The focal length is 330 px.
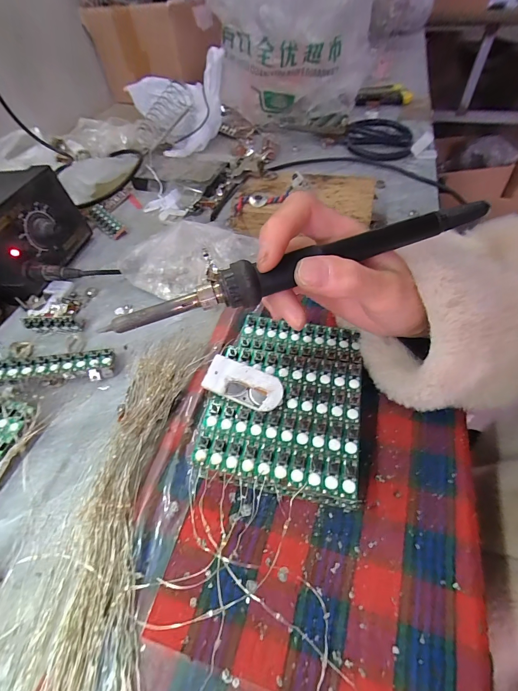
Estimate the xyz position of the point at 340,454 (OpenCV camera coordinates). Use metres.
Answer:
(0.047, 0.063, 0.190)

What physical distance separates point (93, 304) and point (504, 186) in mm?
1820

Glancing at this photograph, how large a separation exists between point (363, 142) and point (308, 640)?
0.57m

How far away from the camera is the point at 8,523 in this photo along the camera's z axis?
0.21 metres

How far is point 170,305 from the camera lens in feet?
0.53

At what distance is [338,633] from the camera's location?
16.5cm

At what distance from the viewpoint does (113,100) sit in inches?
26.31

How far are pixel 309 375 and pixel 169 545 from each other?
0.438 ft

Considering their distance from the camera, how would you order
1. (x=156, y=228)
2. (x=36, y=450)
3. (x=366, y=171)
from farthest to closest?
(x=366, y=171) → (x=156, y=228) → (x=36, y=450)

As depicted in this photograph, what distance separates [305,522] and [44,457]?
0.18 meters

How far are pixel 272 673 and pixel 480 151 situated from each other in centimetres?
200.8

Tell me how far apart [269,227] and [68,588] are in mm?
210

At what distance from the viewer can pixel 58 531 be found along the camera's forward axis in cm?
20.2

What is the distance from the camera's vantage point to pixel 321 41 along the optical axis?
42.9 cm

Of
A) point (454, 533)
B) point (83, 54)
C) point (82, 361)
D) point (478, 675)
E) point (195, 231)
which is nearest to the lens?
point (478, 675)

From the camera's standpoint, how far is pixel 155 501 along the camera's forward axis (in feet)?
0.67

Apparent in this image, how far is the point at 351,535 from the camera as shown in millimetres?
189

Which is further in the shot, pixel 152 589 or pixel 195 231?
pixel 195 231

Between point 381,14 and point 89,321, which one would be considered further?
point 381,14

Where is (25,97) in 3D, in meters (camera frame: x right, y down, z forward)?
(-0.394, -0.418, 0.551)

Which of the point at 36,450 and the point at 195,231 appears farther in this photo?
the point at 195,231

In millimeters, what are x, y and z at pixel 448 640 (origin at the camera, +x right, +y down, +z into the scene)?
(93, 146, 161)

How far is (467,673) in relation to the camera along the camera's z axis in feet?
0.51
